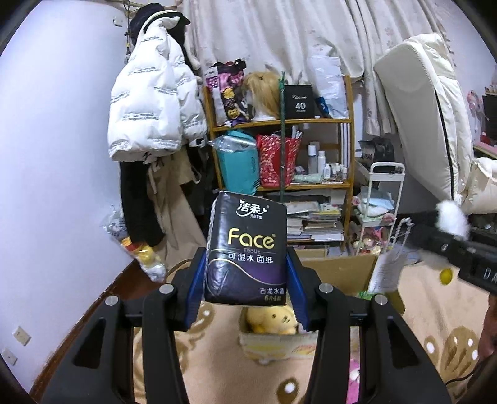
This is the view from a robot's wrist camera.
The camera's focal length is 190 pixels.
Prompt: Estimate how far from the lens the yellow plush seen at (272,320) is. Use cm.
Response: 25.1 cm

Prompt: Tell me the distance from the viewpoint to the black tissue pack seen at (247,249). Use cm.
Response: 10.0 cm

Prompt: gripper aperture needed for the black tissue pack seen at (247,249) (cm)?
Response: 4.5 cm

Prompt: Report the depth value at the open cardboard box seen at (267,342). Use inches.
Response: 8.0 in

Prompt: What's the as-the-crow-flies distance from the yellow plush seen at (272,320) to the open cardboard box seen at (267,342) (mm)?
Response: 48 mm

